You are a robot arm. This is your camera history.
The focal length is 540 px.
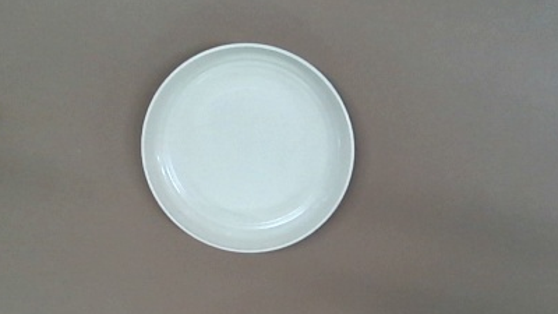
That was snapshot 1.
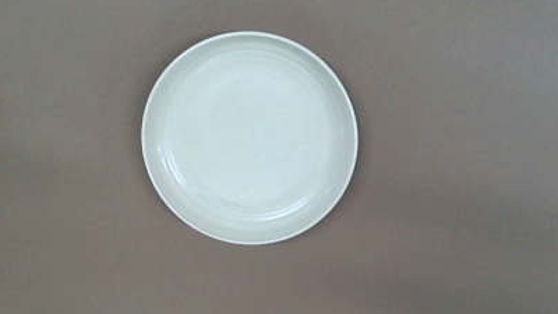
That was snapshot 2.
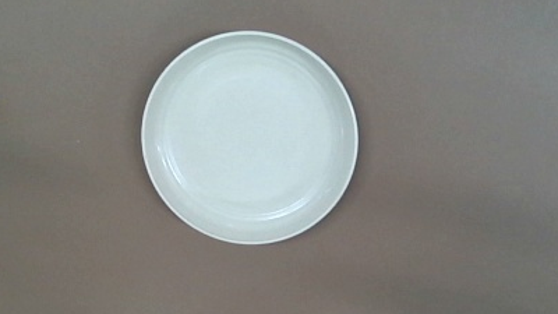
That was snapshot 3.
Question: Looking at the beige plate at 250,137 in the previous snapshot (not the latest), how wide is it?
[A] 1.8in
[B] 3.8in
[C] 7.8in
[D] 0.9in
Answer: C

